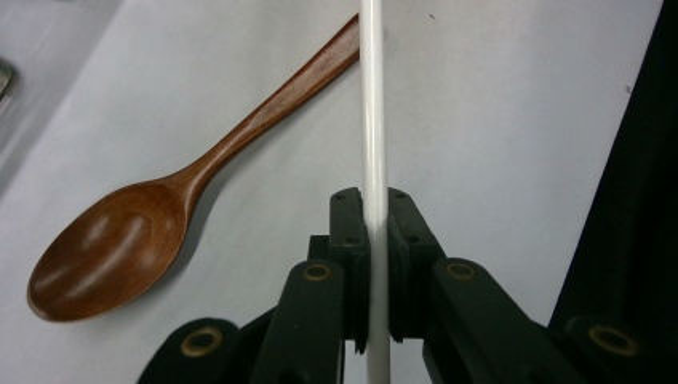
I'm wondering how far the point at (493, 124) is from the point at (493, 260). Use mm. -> The distance separating the point at (493, 260) and the point at (493, 124) is roughly 61 millimeters.
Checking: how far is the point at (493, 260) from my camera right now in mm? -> The point at (493, 260) sits 148 millimeters from the camera.
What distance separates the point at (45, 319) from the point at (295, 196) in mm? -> Straight-line distance, the point at (45, 319) to the point at (295, 196): 104 millimeters.
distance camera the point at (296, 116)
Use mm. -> From where the picture was taken, the point at (296, 116) is about 159 millimeters away.
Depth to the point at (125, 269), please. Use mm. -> From where the picture was taken, the point at (125, 269) is about 137 millimeters away.
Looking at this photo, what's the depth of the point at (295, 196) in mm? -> Measured from the camera, the point at (295, 196) is 153 millimeters away.
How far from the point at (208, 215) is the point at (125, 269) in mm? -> Going straight from the point at (125, 269) to the point at (208, 215) covers 38 millimeters.
